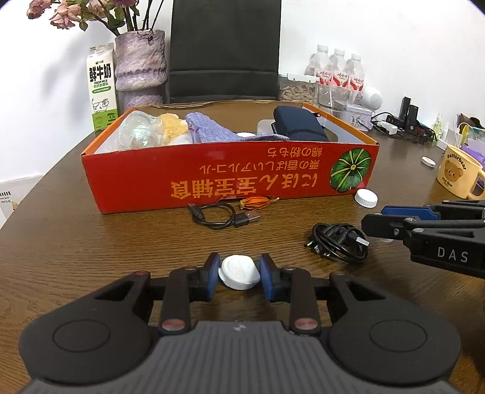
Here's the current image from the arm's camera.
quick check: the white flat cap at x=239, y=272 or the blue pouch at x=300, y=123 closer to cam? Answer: Depth-wise, of the white flat cap at x=239, y=272 and the blue pouch at x=300, y=123, the nearer is the white flat cap.
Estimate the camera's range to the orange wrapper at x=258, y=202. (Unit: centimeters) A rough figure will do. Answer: From the viewpoint of this photo, the orange wrapper at x=258, y=202 is 23 cm away.
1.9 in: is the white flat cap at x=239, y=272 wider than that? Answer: no
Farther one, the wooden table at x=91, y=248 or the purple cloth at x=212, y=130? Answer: Of the wooden table at x=91, y=248 and the purple cloth at x=212, y=130, the more remote from the camera is the purple cloth.
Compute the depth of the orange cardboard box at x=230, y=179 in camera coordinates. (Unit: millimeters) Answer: From the lens, the orange cardboard box at x=230, y=179 is about 223 mm away.
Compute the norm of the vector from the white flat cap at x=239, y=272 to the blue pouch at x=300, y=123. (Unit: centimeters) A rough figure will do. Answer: distance from the white flat cap at x=239, y=272 to the blue pouch at x=300, y=123 is roughly 22 cm
